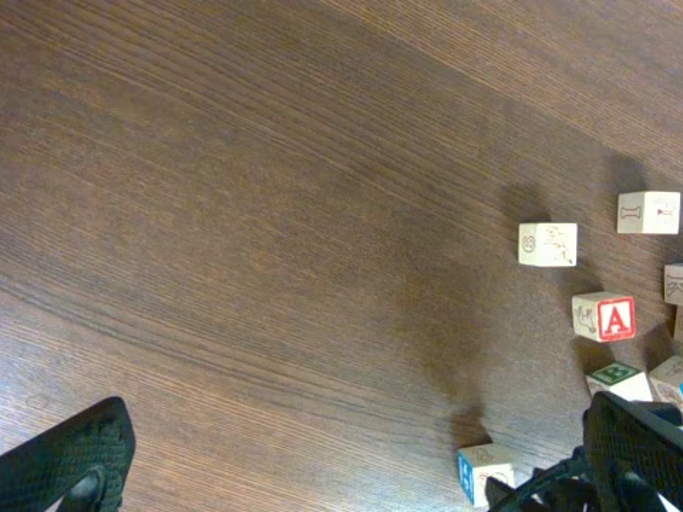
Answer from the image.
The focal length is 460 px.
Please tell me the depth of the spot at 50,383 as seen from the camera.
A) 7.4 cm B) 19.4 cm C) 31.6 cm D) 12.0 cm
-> C)
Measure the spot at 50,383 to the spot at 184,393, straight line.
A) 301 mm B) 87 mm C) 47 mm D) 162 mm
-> B)
